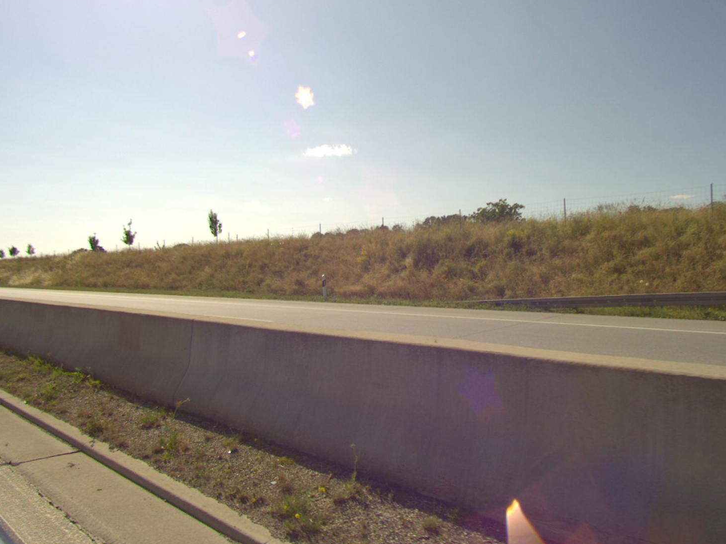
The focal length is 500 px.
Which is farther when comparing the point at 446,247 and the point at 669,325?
the point at 446,247

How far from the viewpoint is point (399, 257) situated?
85.1 feet

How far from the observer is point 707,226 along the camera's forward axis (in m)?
17.8

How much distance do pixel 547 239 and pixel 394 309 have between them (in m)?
8.53

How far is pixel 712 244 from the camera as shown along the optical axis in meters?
16.9

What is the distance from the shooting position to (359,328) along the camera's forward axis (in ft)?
35.7

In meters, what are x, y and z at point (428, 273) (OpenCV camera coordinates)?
(3.13, 0.09, 23.57)

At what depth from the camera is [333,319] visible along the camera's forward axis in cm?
1307

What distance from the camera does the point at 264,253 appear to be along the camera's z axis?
34.5 meters

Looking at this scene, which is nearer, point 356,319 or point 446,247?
point 356,319

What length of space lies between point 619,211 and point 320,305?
521 inches

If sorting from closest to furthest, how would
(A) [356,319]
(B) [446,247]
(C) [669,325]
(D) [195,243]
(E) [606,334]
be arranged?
(E) [606,334], (C) [669,325], (A) [356,319], (B) [446,247], (D) [195,243]

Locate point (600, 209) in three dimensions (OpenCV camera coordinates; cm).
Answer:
(1027, -264, 2146)

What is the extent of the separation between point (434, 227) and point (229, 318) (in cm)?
1546

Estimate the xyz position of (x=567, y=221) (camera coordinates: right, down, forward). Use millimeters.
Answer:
(9028, -2196, 21909)

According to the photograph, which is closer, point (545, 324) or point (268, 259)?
point (545, 324)

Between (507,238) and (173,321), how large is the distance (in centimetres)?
1491

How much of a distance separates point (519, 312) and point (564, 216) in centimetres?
954

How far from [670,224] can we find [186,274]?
101 feet

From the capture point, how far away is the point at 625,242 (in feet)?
62.8

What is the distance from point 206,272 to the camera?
35961 mm

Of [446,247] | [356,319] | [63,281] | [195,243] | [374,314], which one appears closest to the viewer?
[356,319]

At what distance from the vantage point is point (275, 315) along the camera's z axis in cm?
1469
